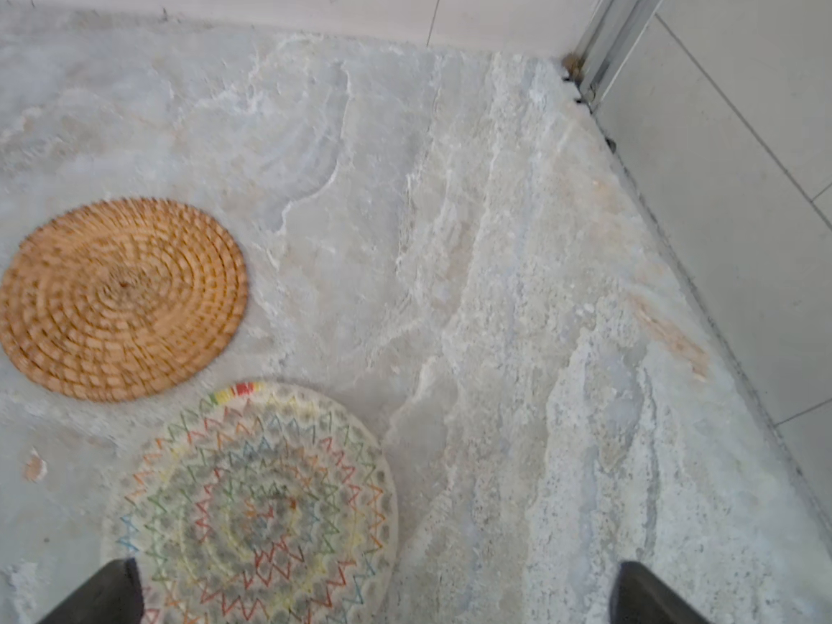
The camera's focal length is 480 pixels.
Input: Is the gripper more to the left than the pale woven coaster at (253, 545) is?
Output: nope
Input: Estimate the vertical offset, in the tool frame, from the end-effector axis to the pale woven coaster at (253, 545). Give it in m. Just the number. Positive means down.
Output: 0.067
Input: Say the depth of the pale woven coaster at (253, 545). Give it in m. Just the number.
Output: 0.183
